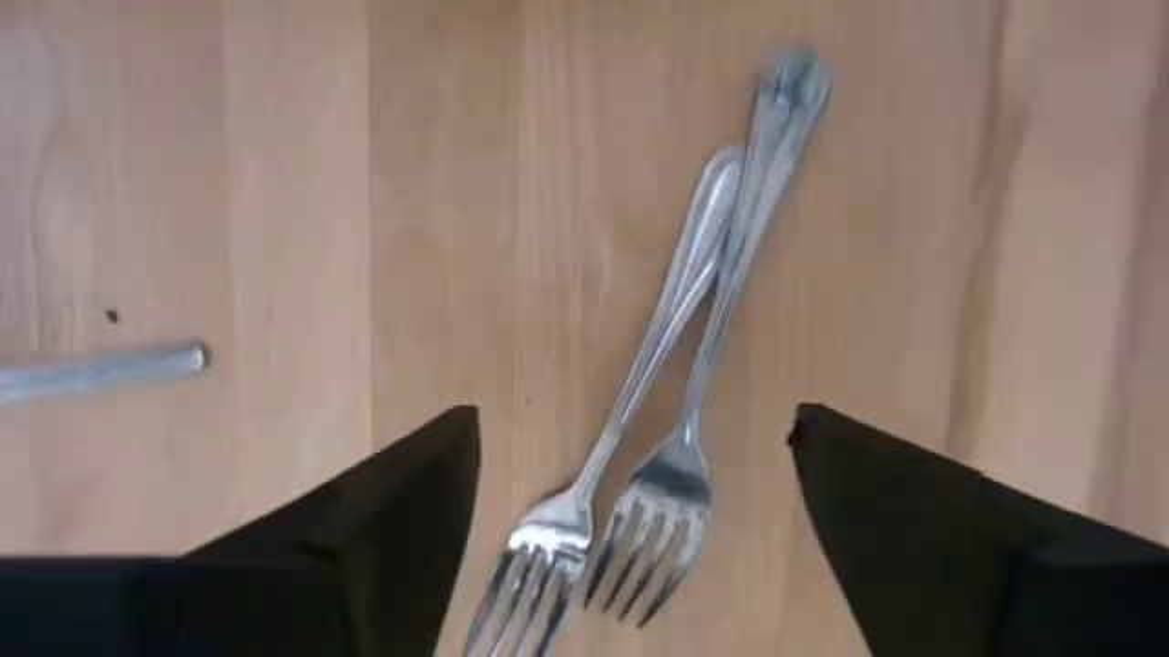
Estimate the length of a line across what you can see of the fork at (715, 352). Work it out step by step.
Physical span ~ 18.6 cm
Endpoints: (630, 610), (814, 57)
Span in pixels = sqrt((814 - 630)**2 + (610 - 57)**2) = 583 px
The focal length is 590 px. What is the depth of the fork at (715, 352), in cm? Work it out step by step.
Depth = focal length * physical span / span in pixels = 590 * 18.6 / 583 = 18.8 cm
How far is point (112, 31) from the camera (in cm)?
18.6
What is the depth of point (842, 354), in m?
0.189
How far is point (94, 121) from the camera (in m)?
0.189
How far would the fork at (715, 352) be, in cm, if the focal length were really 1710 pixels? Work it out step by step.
Depth = focal length * physical span / span in pixels = 1710 * 18.6 / 583 = 54.6 cm
